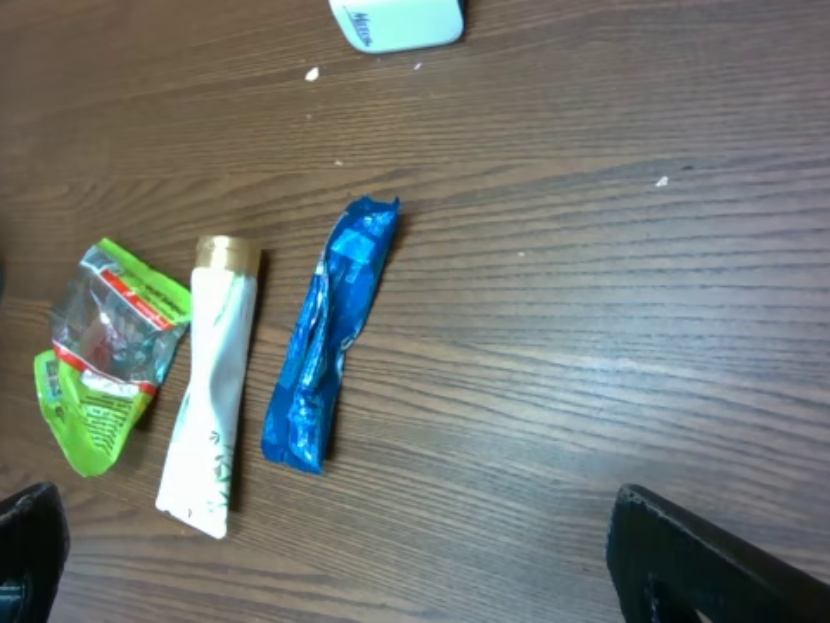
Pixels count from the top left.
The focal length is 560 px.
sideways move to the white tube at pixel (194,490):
Left: 10.1 centimeters
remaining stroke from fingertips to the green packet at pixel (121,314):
34.2 centimeters
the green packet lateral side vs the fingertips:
Left
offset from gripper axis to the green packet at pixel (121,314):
Left: 17.6 centimeters, then down: 12.3 centimeters
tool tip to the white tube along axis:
23.8 centimeters
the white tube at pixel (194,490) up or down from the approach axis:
Down
